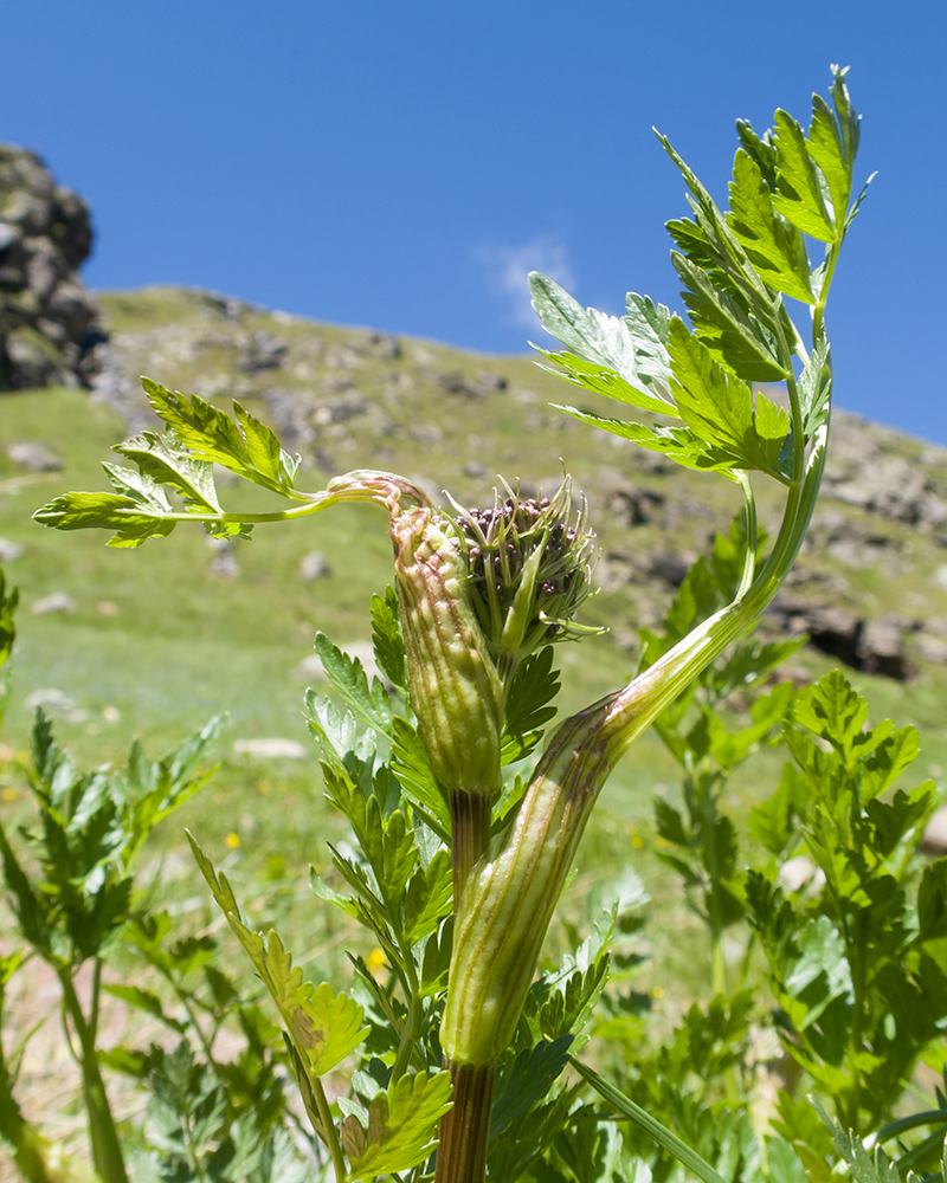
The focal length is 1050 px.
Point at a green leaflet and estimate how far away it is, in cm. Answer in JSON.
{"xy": [287, 987], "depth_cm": 22.6}
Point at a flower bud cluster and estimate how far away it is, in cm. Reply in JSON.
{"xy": [527, 571], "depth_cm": 23.1}
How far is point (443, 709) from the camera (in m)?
0.222
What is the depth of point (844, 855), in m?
0.312
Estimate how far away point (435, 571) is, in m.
0.228
